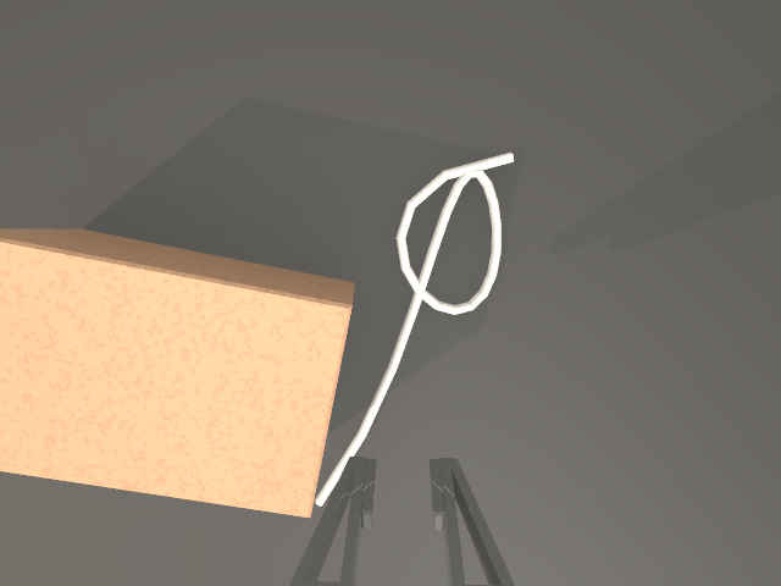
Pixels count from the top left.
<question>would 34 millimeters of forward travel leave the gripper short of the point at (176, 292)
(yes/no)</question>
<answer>no</answer>
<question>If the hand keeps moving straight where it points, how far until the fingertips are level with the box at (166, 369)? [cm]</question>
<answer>Something like 1.0 centimeters.</answer>
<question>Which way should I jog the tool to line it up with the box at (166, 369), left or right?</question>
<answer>left</answer>
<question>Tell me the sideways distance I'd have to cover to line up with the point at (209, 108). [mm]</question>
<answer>Estimate: 59 millimeters left.</answer>
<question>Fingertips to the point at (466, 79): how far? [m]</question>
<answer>Something like 0.112 meters.</answer>
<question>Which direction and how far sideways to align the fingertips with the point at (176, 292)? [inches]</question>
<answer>Should be 2.0 inches left.</answer>
